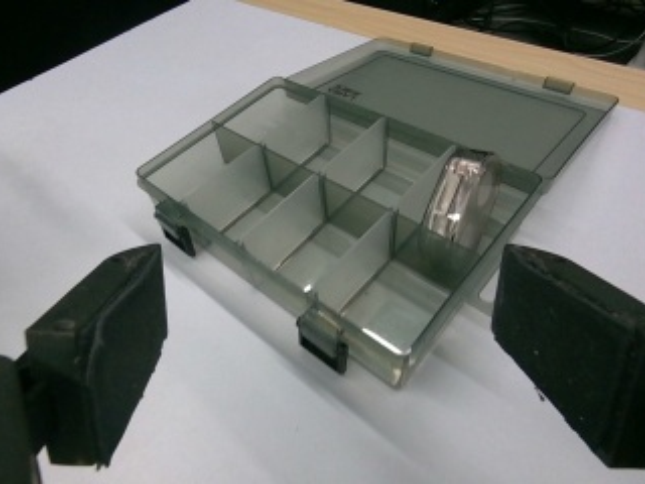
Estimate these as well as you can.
distance camera to the spot at pixel [180, 307] = 0.245 meters
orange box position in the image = orange box not visible
pixel of the box = [458, 95]
